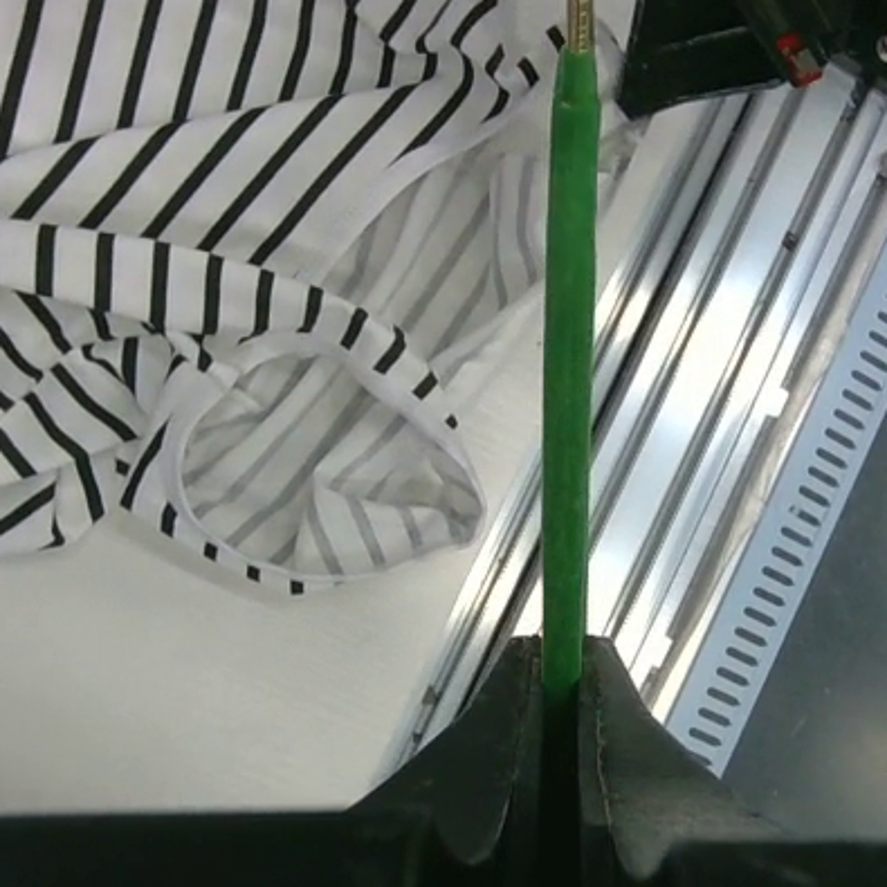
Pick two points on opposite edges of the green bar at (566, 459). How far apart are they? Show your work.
True size ≈ 8.2 cm
Opposite edges: (560, 708), (576, 53)
Size in the image = √((576 - 560)² + (708 - 53)²) = 655 px
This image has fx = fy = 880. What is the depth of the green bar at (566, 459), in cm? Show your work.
Depth = focal length × true size / size in the image = 880 × 8.2 / 655 = 11.0 cm
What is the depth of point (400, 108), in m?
0.38
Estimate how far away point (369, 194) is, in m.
0.38
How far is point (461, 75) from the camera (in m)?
0.38
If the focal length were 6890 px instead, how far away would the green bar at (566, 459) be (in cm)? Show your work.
Depth = focal length × true size / size in the image = 6890 × 8.2 / 655 = 86.3 cm
